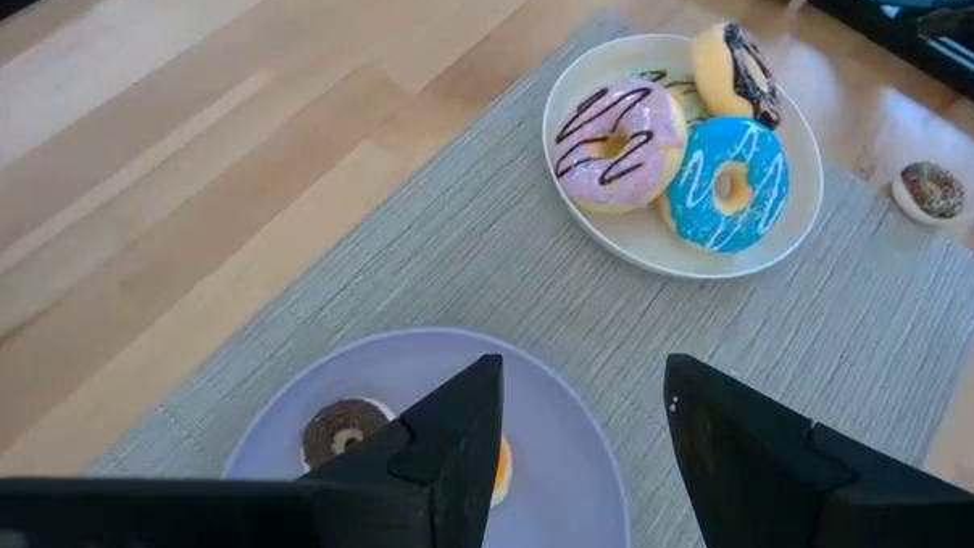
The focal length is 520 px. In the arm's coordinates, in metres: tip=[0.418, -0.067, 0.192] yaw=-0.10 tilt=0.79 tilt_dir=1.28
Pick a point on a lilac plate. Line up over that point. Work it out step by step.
Lilac plate: at (565, 442)
Where the gripper would land: (474, 465)
Offset right in the picture ~ 0.046 m
Offset up in the picture ~ 0.011 m
Picture right, in the arm's axes = (cos(yaw), sin(yaw)) = (cos(-0.10), sin(-0.10)) = (0.995, -0.100)
Picture up, in the arm's axes = (-sin(yaw), cos(yaw)) = (0.100, 0.995)
Move = offset right * picture right + offset up * picture up = 0.046 * (0.995, -0.100) + 0.011 * (0.100, 0.995) = (0.047, 0.006) m
New position = tip + move = (0.418, -0.067) + (0.047, 0.006) = (0.465, -0.061) m
Distance to move = sqrt(0.047**2 + 0.006**2) = 0.047 m
Lined up before the move (within 0.02 m)? 0.047 >= 0.02, so no
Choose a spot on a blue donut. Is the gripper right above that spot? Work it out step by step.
Blue donut: at (726, 184)
Where the gripper would land: (474, 465)
Offset right in the picture ~ 0.139 m
Offset up in the picture ~ 0.156 m
Picture right, in the arm's axes = (cos(yaw), sin(yaw)) = (cos(-0.10), sin(-0.10)) = (0.995, -0.100)
Picture up, in the arm's axes = (-sin(yaw), cos(yaw)) = (0.100, 0.995)
Move = offset right * picture right + offset up * picture up = 0.139 * (0.995, -0.100) + 0.156 * (0.100, 0.995) = (0.154, 0.141) m
New position = tip + move = (0.418, -0.067) + (0.154, 0.141) = (0.572, 0.074) m
Distance to move = sqrt(0.154**2 + 0.141**2) = 0.209 m
Lined up (within 0.02 m)? 0.209 >= 0.02, so no
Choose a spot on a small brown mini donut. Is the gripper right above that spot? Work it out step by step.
Small brown mini donut: at (931, 189)
Where the gripper would land: (474, 465)
Offset right in the picture ~ 0.323 m
Offset up in the picture ~ 0.192 m
Picture right, in the arm's axes = (cos(yaw), sin(yaw)) = (cos(-0.10), sin(-0.10)) = (0.995, -0.100)
Picture up, in the arm's axes = (-sin(yaw), cos(yaw)) = (0.100, 0.995)
Move = offset right * picture right + offset up * picture up = 0.323 * (0.995, -0.100) + 0.192 * (0.100, 0.995) = (0.341, 0.159) m
New position = tip + move = (0.418, -0.067) + (0.341, 0.159) = (0.759, 0.092) m
Distance to move = sqrt(0.341**2 + 0.159**2) = 0.376 m
Lined up (within 0.02 m)? 0.376 >= 0.02, so no
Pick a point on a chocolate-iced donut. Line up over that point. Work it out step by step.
Chocolate-iced donut: at (737, 68)
Where the gripper would land: (474, 465)
Offset right in the picture ~ 0.147 m
Offset up in the picture ~ 0.229 m
Picture right, in the arm's axes = (cos(yaw), sin(yaw)) = (cos(-0.10), sin(-0.10)) = (0.995, -0.100)
Picture up, in the arm's axes = (-sin(yaw), cos(yaw)) = (0.100, 0.995)
Move = offset right * picture right + offset up * picture up = 0.147 * (0.995, -0.100) + 0.229 * (0.100, 0.995) = (0.169, 0.213) m
New position = tip + move = (0.418, -0.067) + (0.169, 0.213) = (0.587, 0.146) m
Distance to move = sqrt(0.169**2 + 0.213**2) = 0.272 m
Lined up before the move (within 0.02 m)? 0.272 >= 0.02, so no
